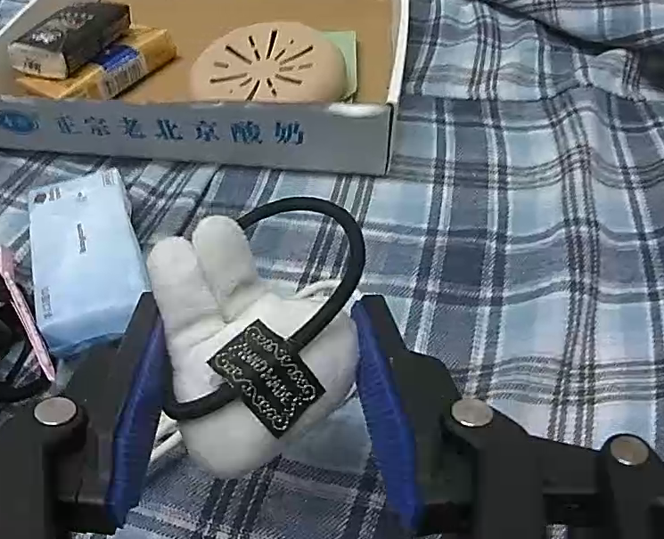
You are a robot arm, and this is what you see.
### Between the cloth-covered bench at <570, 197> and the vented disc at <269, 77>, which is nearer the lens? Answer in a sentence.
The cloth-covered bench is closest.

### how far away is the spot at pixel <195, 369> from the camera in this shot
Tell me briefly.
Estimated at 4.2 inches.

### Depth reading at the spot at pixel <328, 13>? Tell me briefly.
About 13.0 inches from the camera.

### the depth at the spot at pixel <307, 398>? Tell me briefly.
Estimated at 4.2 inches.

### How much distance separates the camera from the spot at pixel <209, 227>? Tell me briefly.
Maybe 4.5 inches.

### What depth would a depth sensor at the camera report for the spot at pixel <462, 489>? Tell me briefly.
Around 3.0 inches.

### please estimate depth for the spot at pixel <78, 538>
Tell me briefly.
Maybe 5.8 inches.

